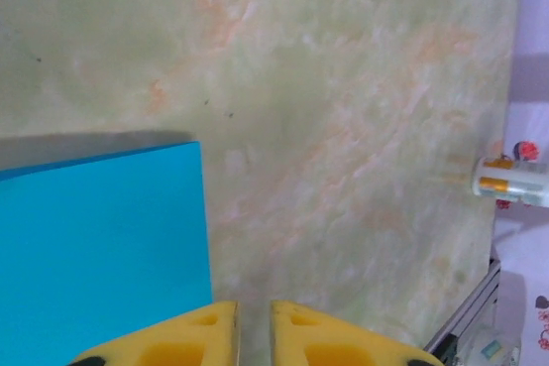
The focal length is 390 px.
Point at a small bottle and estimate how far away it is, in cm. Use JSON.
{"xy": [517, 181], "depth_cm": 45.5}
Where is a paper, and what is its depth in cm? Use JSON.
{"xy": [81, 252], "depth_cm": 14.9}
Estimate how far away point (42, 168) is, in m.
0.137
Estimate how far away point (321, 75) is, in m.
0.246
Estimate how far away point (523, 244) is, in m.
0.632
